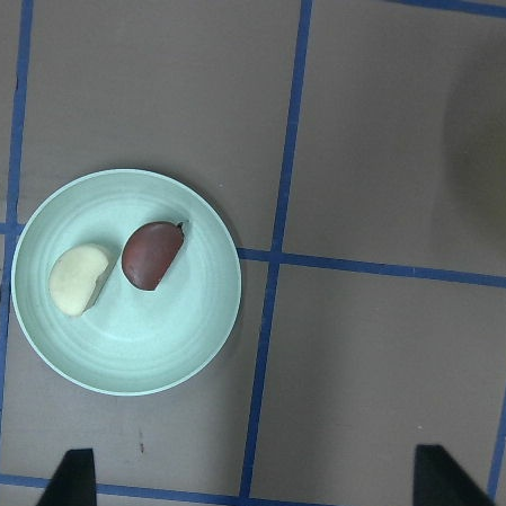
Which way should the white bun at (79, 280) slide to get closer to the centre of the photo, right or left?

right

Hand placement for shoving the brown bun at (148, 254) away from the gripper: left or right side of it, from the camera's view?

right

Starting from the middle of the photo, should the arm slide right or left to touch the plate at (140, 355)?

left

